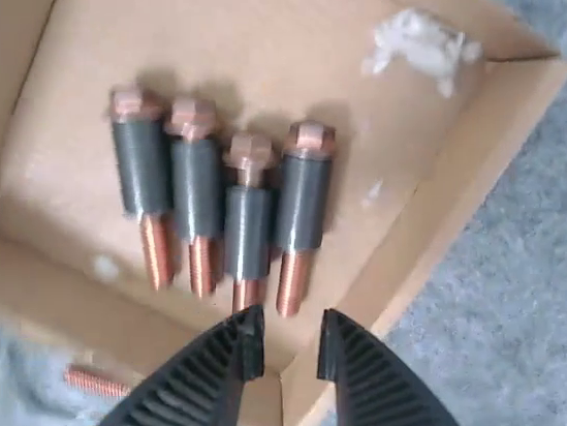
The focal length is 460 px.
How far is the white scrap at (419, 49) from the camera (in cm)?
15.3
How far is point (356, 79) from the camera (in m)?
0.166
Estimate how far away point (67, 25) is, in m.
0.164
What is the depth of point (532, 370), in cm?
19.8
